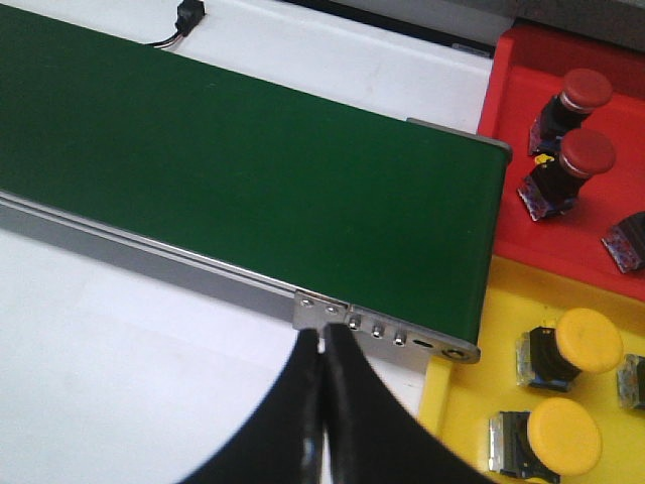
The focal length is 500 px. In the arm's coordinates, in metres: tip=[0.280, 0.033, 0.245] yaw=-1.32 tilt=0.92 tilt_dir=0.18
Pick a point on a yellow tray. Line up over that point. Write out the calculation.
Yellow tray: pixel (523, 287)
Spot straight below the gripper: (300, 476)
Gap right in the picture ≈ 0.163 m
Gap up in the picture ≈ 0.122 m
Picture right, in the arm's axes = (cos(yaw), sin(yaw)) = (cos(-1.32), sin(-1.32)) = (0.248, -0.969)
Picture up, in the arm's axes = (-sin(yaw), cos(yaw)) = (0.969, 0.248)
Move = gap right × picture right + gap up × picture up = 0.163 × (0.248, -0.969) + 0.122 × (0.969, 0.248) = (0.159, -0.128) m
Goal = tip + move = (0.280, 0.033) + (0.159, -0.128) = (0.439, -0.095) m
Distance to move = √(0.159² + (-0.128)²) = 0.204 m
Lined up before the move (within 0.02 m)? 0.204 ≥ 0.02, so no
